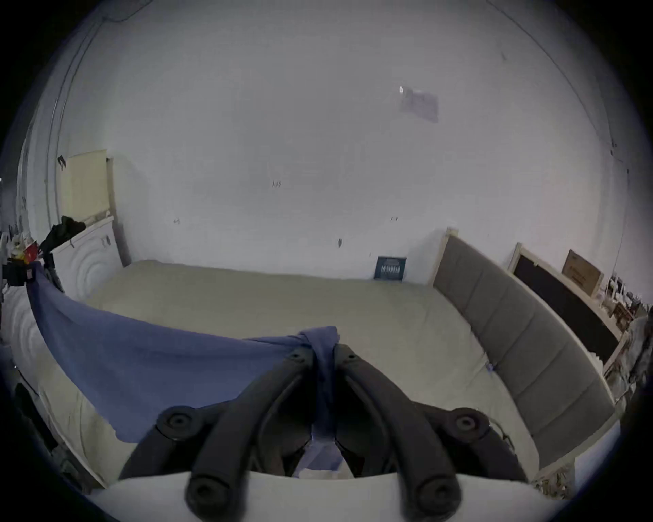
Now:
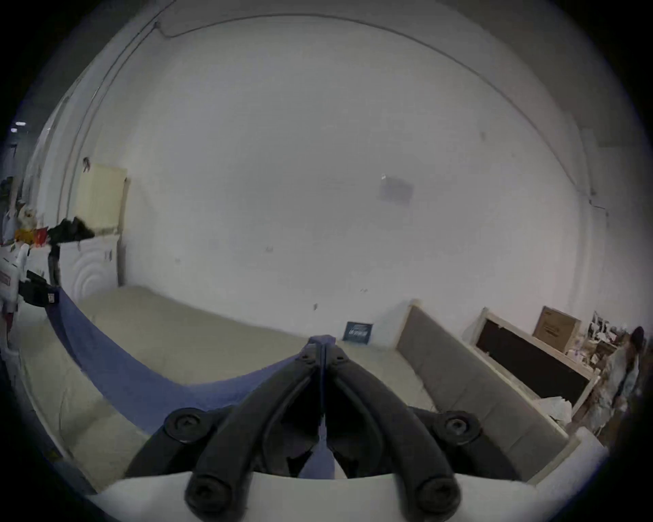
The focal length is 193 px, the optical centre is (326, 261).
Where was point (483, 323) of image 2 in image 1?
[517, 258]
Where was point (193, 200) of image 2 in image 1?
[180, 151]
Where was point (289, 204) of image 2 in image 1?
[293, 127]
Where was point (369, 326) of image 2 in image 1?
[402, 261]
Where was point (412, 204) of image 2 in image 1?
[439, 118]
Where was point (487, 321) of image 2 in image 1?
[521, 257]
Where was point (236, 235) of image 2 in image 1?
[235, 175]
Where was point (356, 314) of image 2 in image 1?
[386, 248]
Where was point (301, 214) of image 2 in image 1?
[309, 136]
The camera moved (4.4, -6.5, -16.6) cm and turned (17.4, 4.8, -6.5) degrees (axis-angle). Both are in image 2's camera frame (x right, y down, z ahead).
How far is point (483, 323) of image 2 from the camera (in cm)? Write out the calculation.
In image 1: (517, 258)
Lens distortion: too large to triangulate
Depth by eye: about 127.5 cm
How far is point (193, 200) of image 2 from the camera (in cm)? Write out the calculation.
In image 1: (180, 151)
Lens distortion: too large to triangulate
Depth by eye: about 101.8 cm
